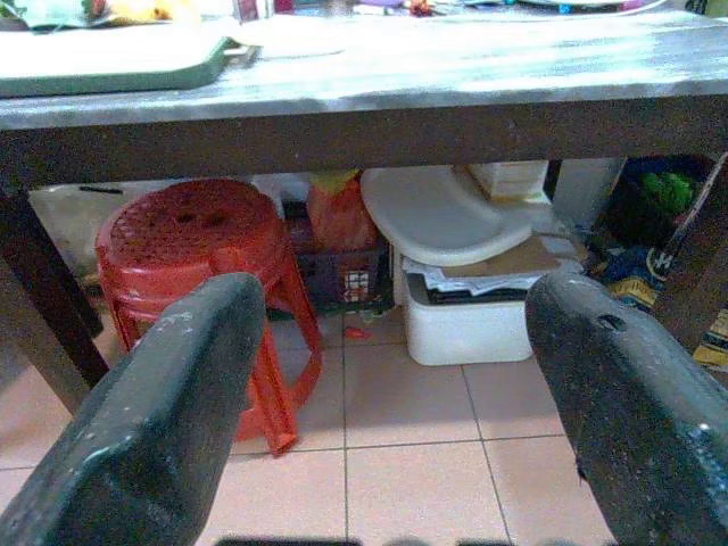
**Question:** Is the spot at pixel (609, 250) more in the foreground than the spot at pixel (189, 280)? Return a boolean.
**Answer:** False

**Question:** I wonder if the spot at pixel (461, 464) is further away from the camera than the spot at pixel (362, 337). Return a boolean.
**Answer:** False

**Question:** For this image, determine the depth of the spot at pixel (179, 278). Round it.
**Answer:** About 67 cm.

**Question:** Compute the depth of the spot at pixel (233, 207) in camera coordinates. Round it.
**Answer:** About 78 cm.

**Question:** How far into the scene is the spot at pixel (410, 148), counting from the camera? Round it.
**Answer:** About 50 cm.

